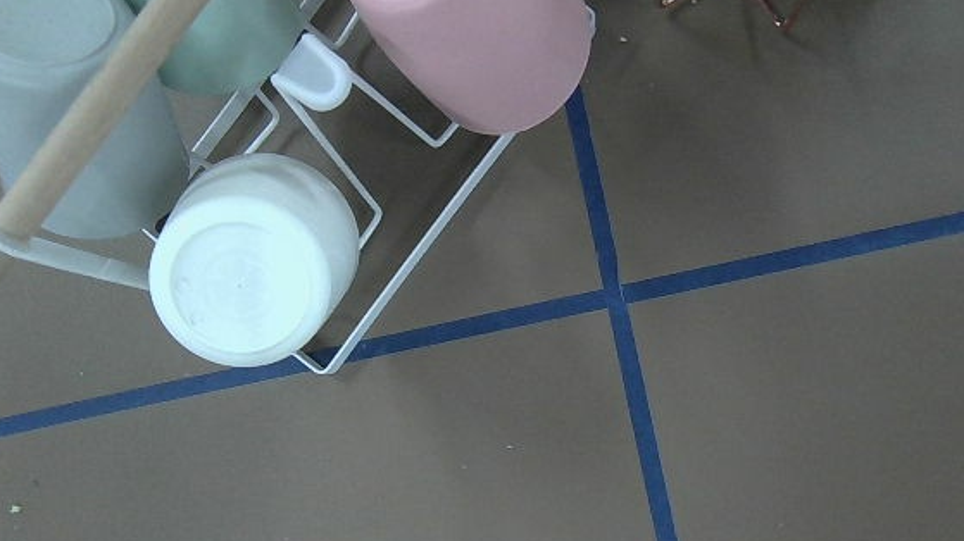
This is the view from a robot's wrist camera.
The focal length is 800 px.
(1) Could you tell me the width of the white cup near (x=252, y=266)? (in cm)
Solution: 5.9 centimetres
